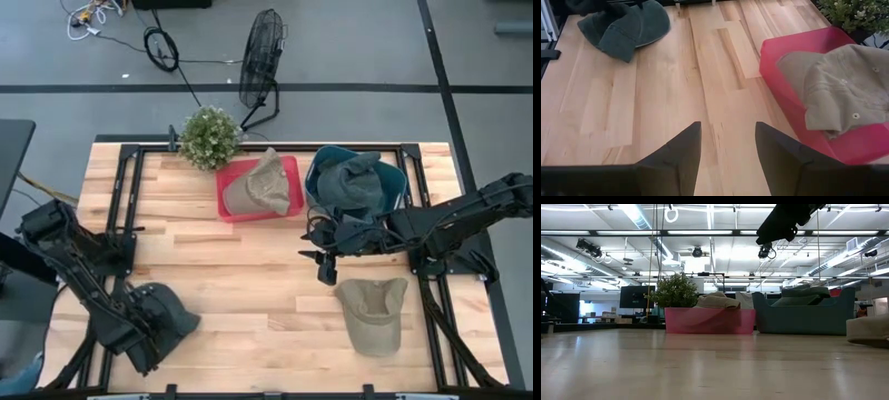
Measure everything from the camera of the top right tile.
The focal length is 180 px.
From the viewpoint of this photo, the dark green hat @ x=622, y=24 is 379 mm away.
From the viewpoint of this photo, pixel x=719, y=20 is 488 mm away.
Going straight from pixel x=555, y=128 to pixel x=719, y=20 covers 437 mm.
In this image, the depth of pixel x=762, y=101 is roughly 350 mm.
